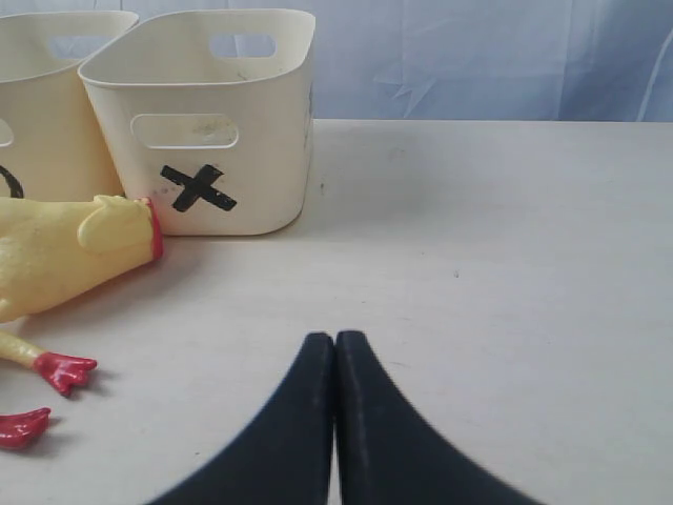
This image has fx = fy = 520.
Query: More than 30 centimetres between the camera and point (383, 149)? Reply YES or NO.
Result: YES
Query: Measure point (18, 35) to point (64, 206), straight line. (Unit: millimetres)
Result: 328 millimetres
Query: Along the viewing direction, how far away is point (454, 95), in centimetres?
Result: 76.4 centimetres
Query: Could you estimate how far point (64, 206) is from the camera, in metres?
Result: 0.377 metres
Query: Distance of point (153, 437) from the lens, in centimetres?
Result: 30.3 centimetres
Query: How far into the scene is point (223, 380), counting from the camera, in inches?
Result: 13.2 inches
